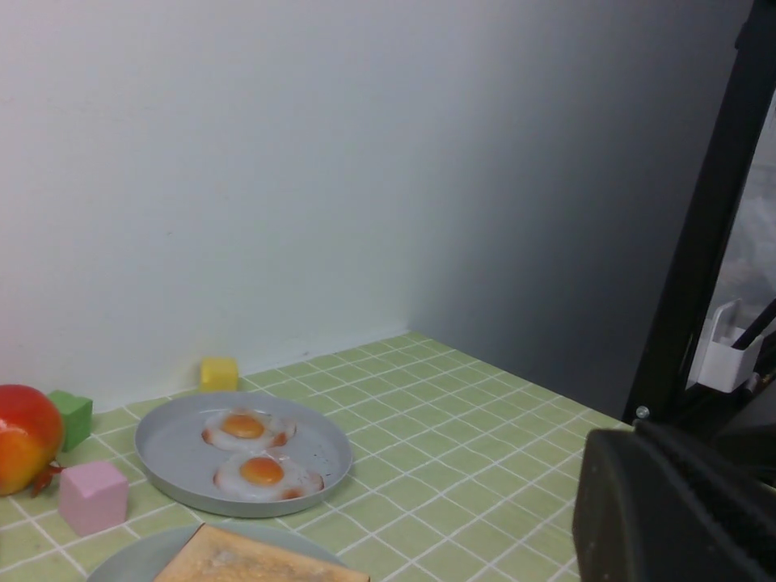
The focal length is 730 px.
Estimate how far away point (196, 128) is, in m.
0.681
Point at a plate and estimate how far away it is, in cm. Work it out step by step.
Pixel: (180, 457)
Edges: (138, 455), (352, 455)
Apparent size = 352 - 138 = 214 px
Actual size ≈ 19.2 cm
Depth = focal length · actual size / apparent size = 730 · 19.2 / 214 = 65.5 cm
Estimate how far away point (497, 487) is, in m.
0.722
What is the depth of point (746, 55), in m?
0.772
